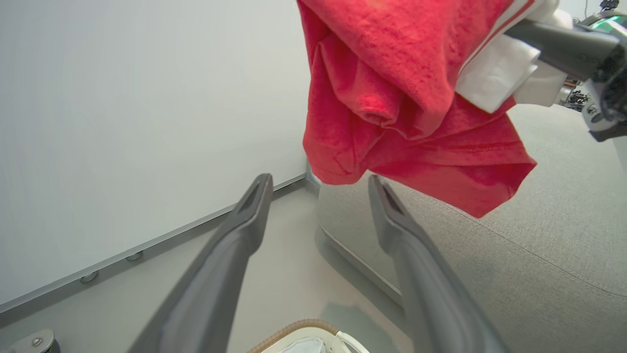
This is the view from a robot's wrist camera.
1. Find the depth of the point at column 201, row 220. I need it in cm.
Around 67.0 cm
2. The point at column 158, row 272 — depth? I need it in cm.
Around 58.9 cm
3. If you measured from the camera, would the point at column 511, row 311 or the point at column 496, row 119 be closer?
The point at column 496, row 119
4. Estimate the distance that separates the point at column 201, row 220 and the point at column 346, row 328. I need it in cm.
Around 47.0 cm
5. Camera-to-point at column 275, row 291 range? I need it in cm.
Around 57.5 cm
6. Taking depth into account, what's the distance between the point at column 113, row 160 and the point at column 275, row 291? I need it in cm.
Around 45.7 cm
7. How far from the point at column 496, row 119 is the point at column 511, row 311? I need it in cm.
Around 32.5 cm
